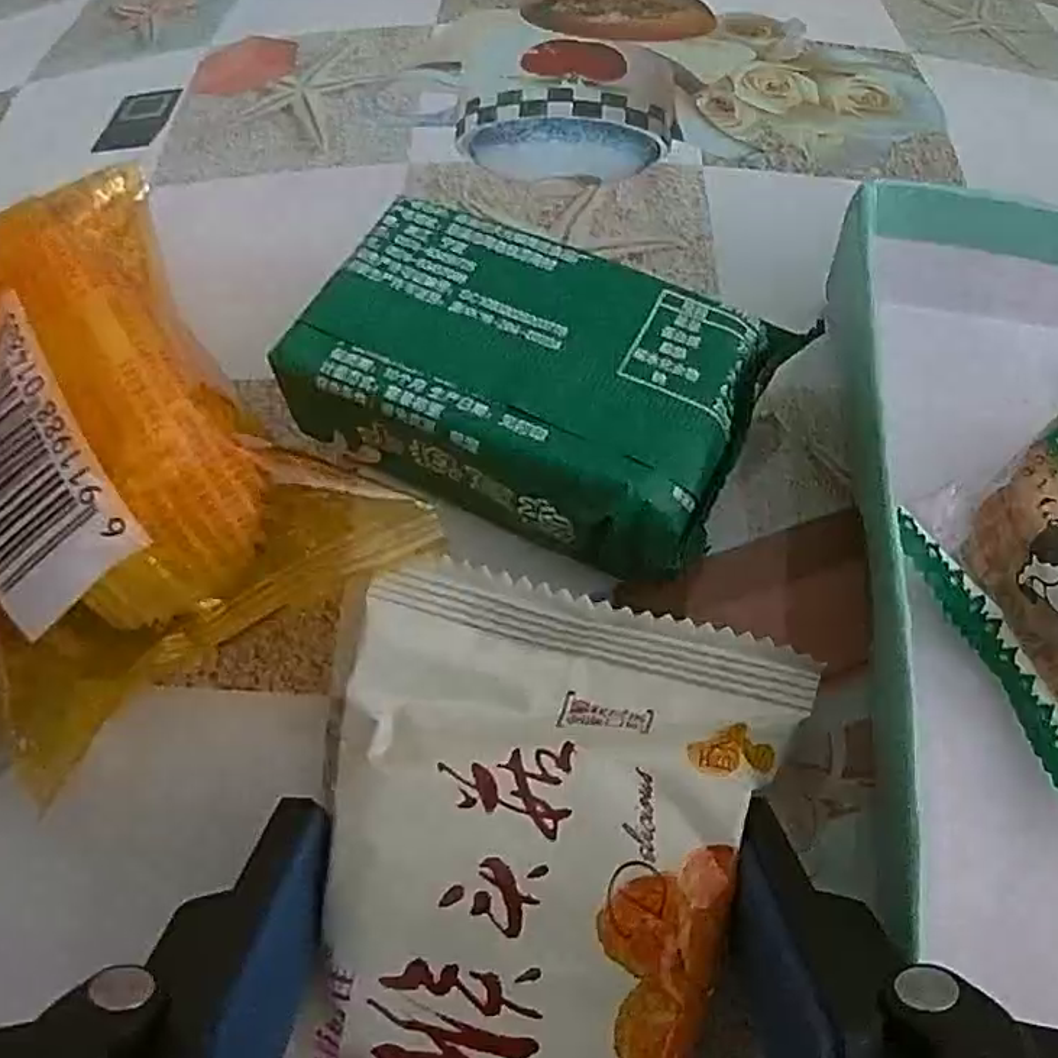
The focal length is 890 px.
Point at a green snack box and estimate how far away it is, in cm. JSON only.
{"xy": [540, 382], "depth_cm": 12.9}
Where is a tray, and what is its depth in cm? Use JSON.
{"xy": [942, 284], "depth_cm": 15.2}
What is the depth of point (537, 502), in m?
0.13
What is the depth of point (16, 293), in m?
0.12
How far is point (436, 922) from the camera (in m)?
0.10
